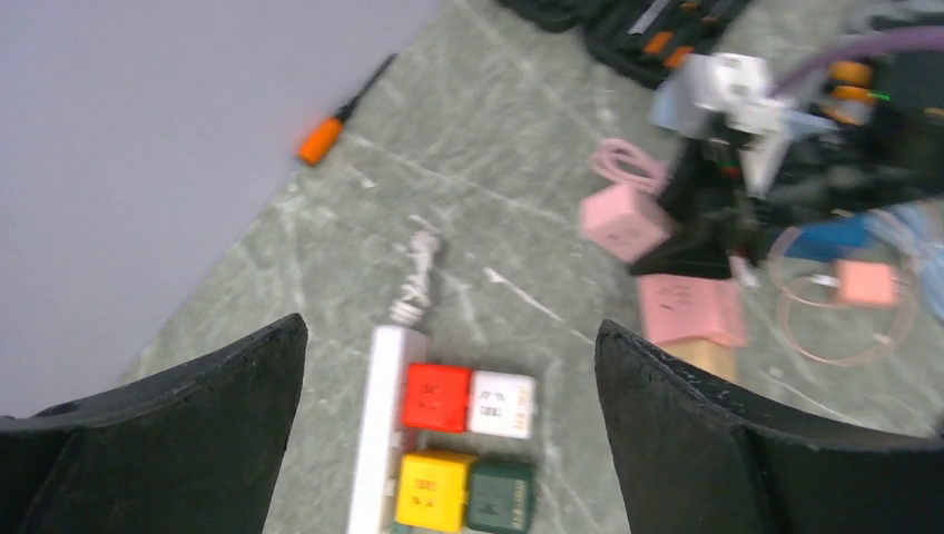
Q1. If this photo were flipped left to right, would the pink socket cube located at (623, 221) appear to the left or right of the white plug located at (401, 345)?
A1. left

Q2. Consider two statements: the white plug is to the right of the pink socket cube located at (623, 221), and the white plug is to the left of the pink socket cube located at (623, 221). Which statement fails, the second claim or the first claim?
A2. the first claim

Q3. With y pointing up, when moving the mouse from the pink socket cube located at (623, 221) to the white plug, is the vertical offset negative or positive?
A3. negative

